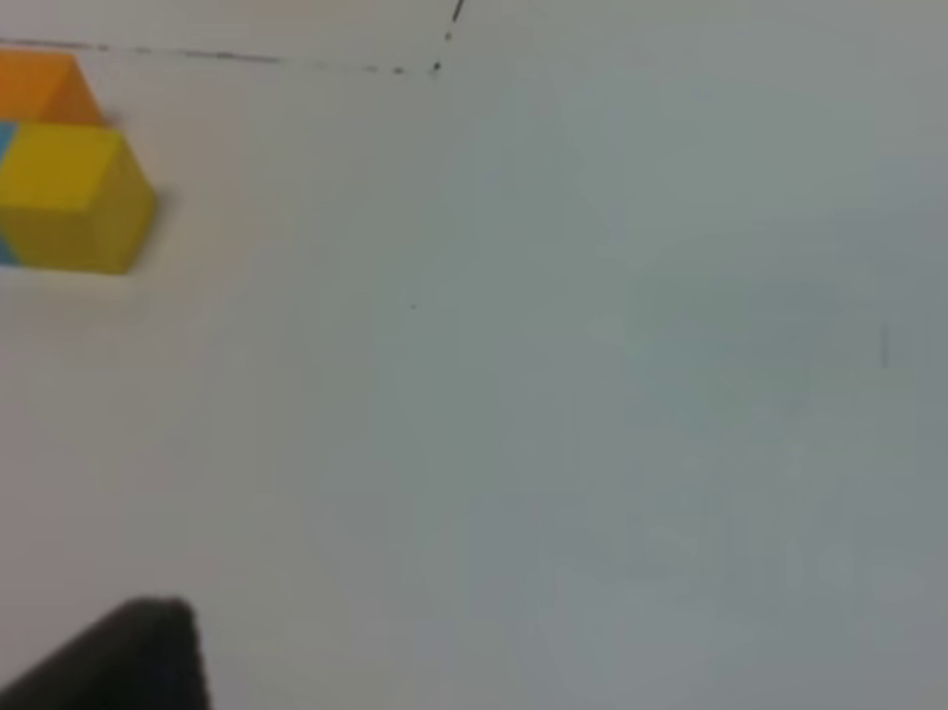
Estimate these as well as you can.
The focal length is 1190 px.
how far left-right is the yellow cube near [73, 191] relative to the hand
=> Left: 19.2 cm
Would you say the orange cube near [44, 87] is left or right of the gripper?
=> Left
Along the approach vector, what's the offset from the TCP to the yellow cube near [73, 191]?
=> Roughly 32.6 cm
Would the gripper still be short of the orange cube near [44, 87] after advancing 20 cm in the direction it points? Reply YES or NO.
=> YES
